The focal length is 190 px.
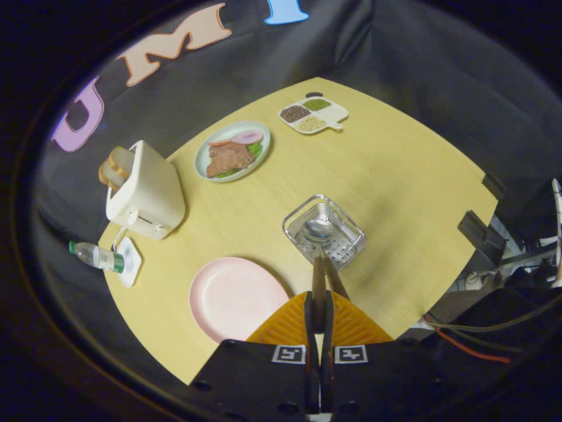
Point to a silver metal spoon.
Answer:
(318, 230)

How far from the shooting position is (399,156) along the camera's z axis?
1.236 ft

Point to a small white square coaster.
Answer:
(132,262)

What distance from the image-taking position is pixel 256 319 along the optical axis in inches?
11.33

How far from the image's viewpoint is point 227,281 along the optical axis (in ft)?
1.065

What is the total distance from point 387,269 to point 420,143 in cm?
38.9

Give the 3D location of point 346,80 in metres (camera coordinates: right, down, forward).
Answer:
(0.283, -0.785, 0.722)

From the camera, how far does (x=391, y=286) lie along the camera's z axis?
266mm

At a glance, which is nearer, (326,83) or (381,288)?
(381,288)

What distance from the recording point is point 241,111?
561 millimetres

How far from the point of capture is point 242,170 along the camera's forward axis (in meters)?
0.406

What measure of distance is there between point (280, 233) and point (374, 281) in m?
0.199

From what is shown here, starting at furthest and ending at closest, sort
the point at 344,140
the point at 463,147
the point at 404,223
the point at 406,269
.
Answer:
the point at 463,147 > the point at 344,140 > the point at 404,223 > the point at 406,269

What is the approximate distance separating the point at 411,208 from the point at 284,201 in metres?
0.257

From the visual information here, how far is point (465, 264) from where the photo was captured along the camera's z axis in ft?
0.736

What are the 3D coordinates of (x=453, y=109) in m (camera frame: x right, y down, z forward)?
(0.628, -0.484, 0.402)

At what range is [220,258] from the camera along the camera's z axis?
0.322m

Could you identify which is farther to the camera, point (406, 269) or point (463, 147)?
point (463, 147)

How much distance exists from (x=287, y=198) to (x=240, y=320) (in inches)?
11.25

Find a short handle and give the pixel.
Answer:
[336, 128]
